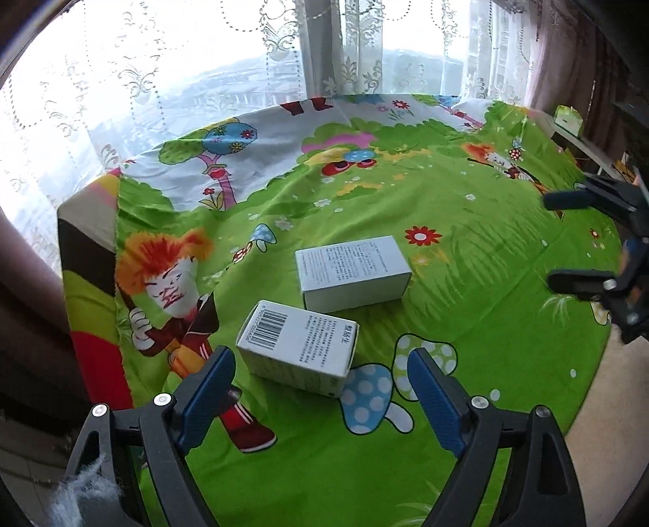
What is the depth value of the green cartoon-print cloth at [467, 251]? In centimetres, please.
23.0 centimetres
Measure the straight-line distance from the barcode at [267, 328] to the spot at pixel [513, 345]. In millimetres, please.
202 millimetres
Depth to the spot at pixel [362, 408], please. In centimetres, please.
15.2 centimetres
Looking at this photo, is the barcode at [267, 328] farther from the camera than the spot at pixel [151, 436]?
Yes
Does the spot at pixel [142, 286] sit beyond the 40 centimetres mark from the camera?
No
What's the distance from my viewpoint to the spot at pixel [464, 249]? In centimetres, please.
23.2 centimetres
